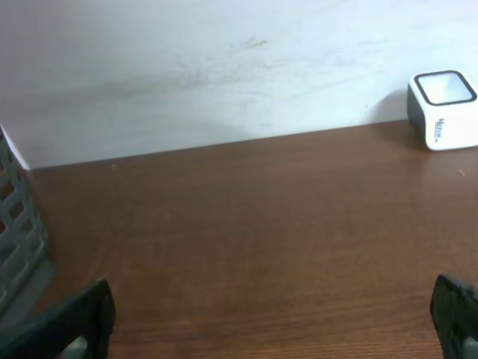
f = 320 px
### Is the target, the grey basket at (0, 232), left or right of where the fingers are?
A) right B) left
B)

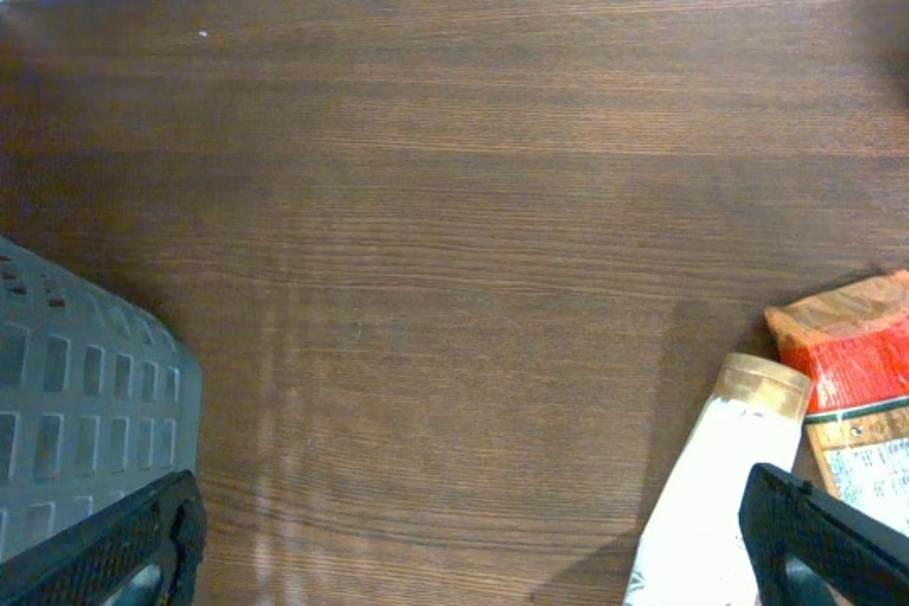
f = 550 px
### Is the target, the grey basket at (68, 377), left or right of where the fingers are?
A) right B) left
B)

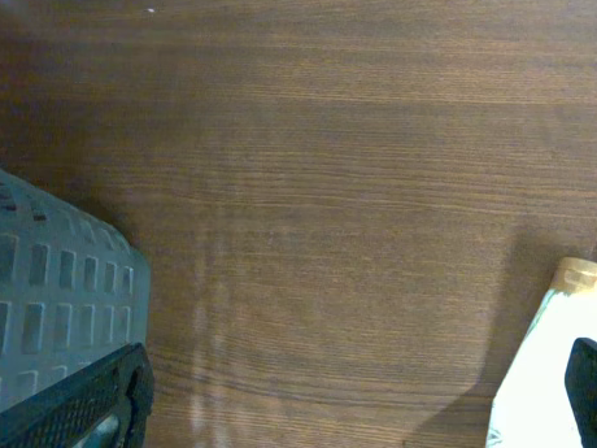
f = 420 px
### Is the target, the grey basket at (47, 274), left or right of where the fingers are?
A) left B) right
A)

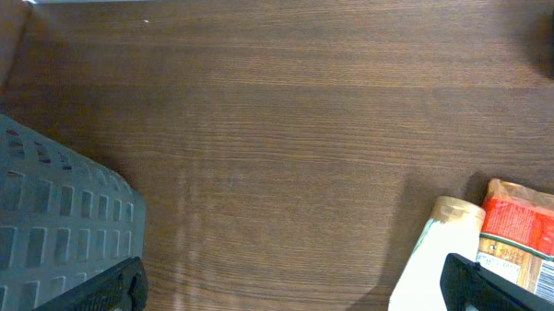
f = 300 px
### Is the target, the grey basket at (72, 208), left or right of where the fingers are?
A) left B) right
A)

